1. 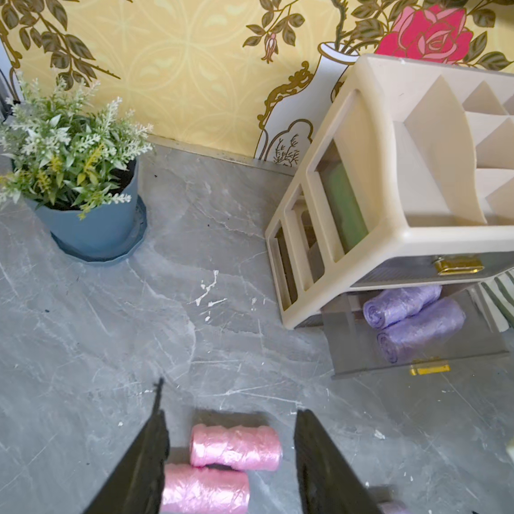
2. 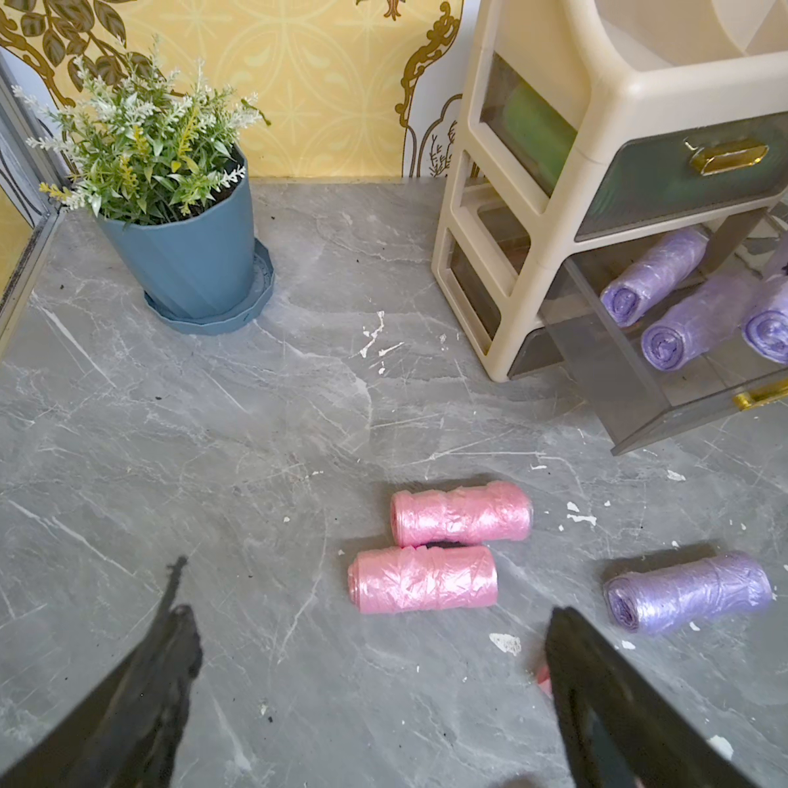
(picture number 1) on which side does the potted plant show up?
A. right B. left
B
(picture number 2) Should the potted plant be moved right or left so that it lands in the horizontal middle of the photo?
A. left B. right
B
